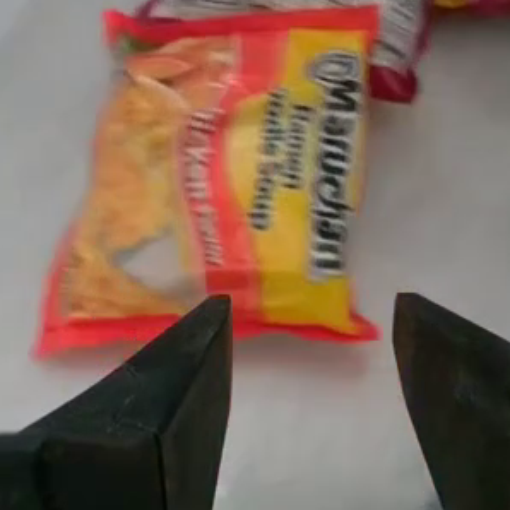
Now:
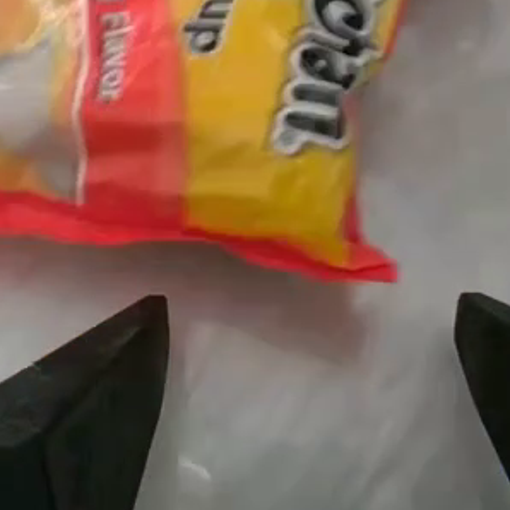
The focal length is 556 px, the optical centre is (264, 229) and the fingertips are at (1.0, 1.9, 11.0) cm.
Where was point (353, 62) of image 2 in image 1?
[341, 224]
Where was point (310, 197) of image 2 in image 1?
[329, 301]
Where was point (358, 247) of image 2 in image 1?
[357, 322]
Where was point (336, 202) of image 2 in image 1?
[343, 302]
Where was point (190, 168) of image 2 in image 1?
[263, 293]
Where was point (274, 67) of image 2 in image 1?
[301, 233]
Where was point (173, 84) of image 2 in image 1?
[247, 248]
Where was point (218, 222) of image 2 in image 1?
[280, 320]
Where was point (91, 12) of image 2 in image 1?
[189, 208]
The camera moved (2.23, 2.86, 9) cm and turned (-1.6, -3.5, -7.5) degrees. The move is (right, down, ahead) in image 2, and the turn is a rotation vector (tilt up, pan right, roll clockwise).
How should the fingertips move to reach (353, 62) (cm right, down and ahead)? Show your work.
In image 1: (341, 224)
Lens distortion: small
Without the rotation = (341, 224) rotated by (1.6, 3.5, 7.5) degrees = (377, 221)
Shift in y = 221 - 62 = 159 px
Pixels from centre = 221 - 229 = -8 px
Depth = (focal length × move down - pixels from centre × move ahead) / shift = (556 × 2.86 - (-8) × 9) / 159 = (1590.16 - (-72)) / 159 = 1662.16 / 159 = 10.5 cm
Right of the camera = (x - centre x) × depth / focal length = (353 - 264) × 10.5 / 556 = 1.7 cm
Down from the camera = (y - centre y) × depth / focal length = (62 - 229) × 10.5 / 556 = -3.2 cm
From the fingertips = (right, down, depth) - fingertips = (1.7, -3.2, 10.5) - (1.0, 1.9, 11.0) = (0.7, -5.1, -0.5) cm
Between the fingers? no
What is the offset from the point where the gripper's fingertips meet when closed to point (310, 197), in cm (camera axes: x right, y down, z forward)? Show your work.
In image 1: (329, 301)
Lens distortion: small
Without the rotation = (329, 301) rotated by (1.6, 3.5, 7.5) degrees = (354, 296)
Shift in y = 296 - 197 = 99 px
Pixels from centre = 296 - 229 = 67 px
Depth = (focal length × move down - pixels from centre × move ahead) / shift = (556 × 2.86 - 67 × 9) / 99 = (1590.16 - 603) / 99 = 987.16 / 99 = 10.0 cm
Right of the camera = (x - centre x) × depth / focal length = (310 - 264) × 10.0 / 556 = 0.8 cm
Down from the camera = (y - centre y) × depth / focal length = (197 - 229) × 10.0 / 556 = -0.6 cm
From the fingertips = (right, down, depth) - fingertips = (0.8, -0.6, 10.0) - (1.0, 1.9, 11.0) = (-0.2, -2.5, -1.0) cm
Between the fingers? no
